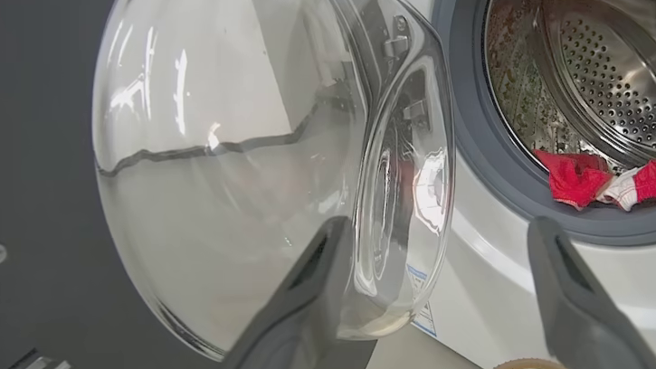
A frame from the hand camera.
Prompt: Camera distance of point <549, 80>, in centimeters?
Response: 74.1cm

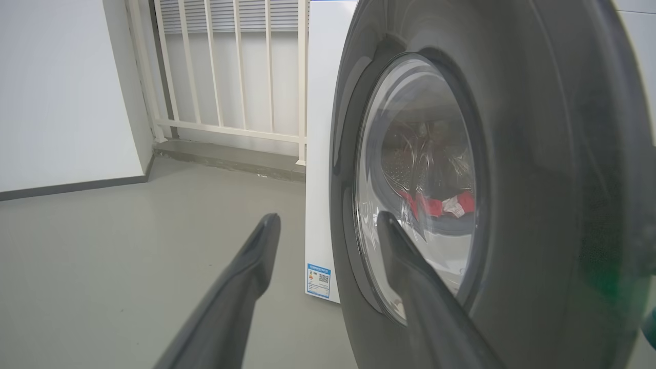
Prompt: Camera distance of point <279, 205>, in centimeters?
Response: 125.6cm

